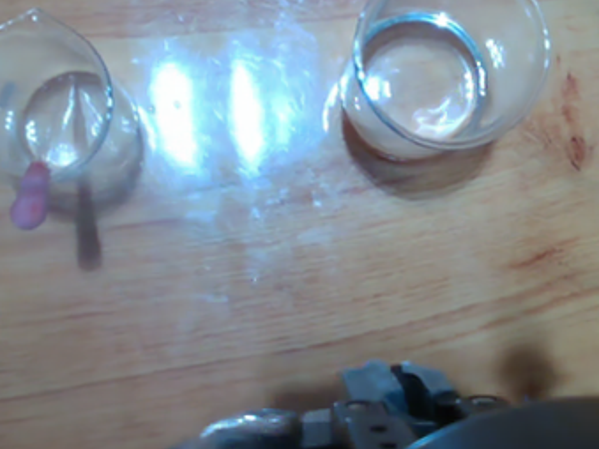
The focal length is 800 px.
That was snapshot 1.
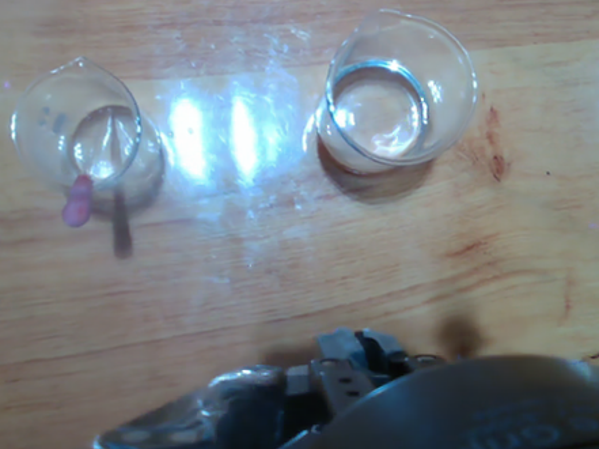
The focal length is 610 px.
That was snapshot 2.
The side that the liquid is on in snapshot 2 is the left.
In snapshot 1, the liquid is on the left.
